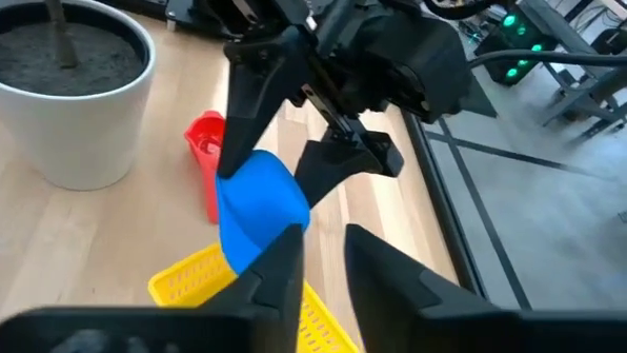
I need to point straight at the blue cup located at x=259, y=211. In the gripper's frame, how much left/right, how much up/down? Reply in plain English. To center the blue cup located at x=259, y=211 on the tool axis, the gripper moves 2.8 cm left and 2.1 cm down.
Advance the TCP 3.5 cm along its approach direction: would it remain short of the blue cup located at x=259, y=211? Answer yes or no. yes
